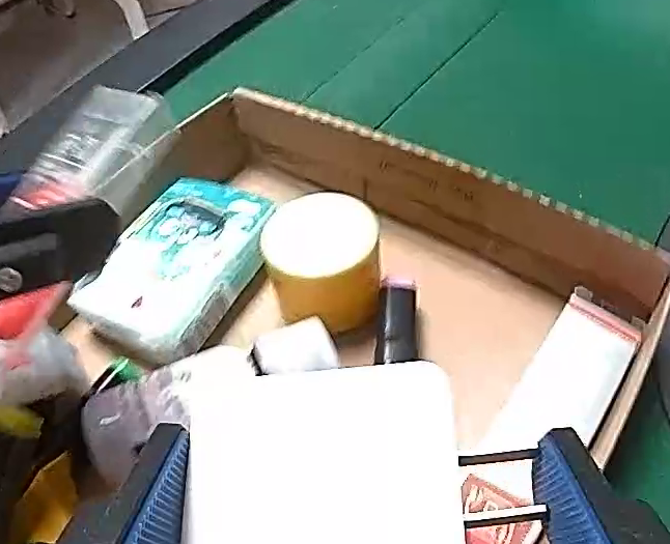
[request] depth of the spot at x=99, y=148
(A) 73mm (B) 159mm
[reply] B
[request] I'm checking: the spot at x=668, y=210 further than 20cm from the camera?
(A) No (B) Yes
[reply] B
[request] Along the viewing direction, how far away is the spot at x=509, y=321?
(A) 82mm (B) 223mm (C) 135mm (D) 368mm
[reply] B
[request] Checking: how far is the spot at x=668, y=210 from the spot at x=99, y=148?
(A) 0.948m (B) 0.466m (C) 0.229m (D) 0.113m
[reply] C
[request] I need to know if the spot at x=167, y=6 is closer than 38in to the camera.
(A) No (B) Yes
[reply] A
